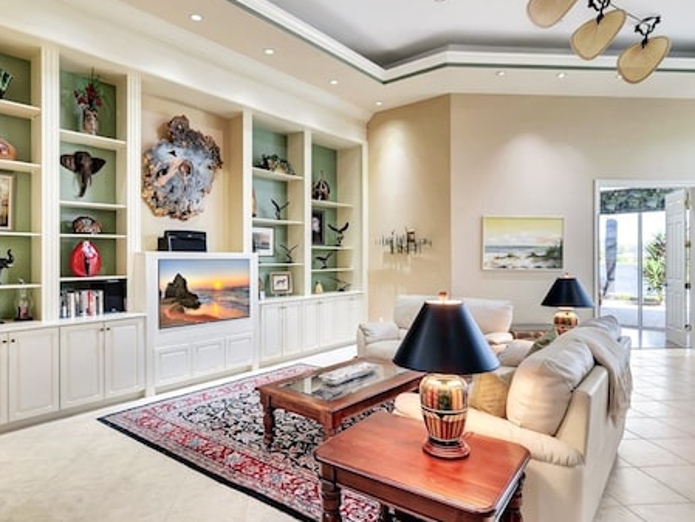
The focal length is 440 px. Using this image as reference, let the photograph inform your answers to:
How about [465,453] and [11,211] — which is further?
[11,211]

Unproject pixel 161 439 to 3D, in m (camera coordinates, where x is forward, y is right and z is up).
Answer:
(3.25, -1.41, -1.35)

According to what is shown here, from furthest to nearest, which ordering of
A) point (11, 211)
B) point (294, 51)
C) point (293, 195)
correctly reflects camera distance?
point (293, 195)
point (294, 51)
point (11, 211)

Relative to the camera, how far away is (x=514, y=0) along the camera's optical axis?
15.3 ft

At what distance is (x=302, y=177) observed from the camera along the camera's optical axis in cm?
633

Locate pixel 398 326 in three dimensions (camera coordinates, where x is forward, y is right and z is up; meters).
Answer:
(5.18, 0.58, -0.76)

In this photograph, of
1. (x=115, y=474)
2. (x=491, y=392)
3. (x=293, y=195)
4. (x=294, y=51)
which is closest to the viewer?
(x=491, y=392)

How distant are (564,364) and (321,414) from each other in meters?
1.48

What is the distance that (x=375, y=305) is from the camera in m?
7.24

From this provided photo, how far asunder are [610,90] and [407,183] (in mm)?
3022

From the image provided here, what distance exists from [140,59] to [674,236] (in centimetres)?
794

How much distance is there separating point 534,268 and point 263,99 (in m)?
4.43

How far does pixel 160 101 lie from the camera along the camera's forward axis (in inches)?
195

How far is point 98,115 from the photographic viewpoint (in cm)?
440

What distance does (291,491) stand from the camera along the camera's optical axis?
2.56 meters

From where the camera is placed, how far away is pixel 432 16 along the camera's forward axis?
4946 mm

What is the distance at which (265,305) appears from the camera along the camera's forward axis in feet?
18.3

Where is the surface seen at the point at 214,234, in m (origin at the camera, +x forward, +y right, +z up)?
(5.54, -1.71, 0.33)

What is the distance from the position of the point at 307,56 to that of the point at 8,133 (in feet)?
10.2

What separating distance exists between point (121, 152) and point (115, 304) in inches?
61.0

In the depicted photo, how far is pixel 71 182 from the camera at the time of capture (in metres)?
4.20

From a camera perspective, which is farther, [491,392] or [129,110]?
[129,110]

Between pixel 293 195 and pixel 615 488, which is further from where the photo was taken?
pixel 293 195
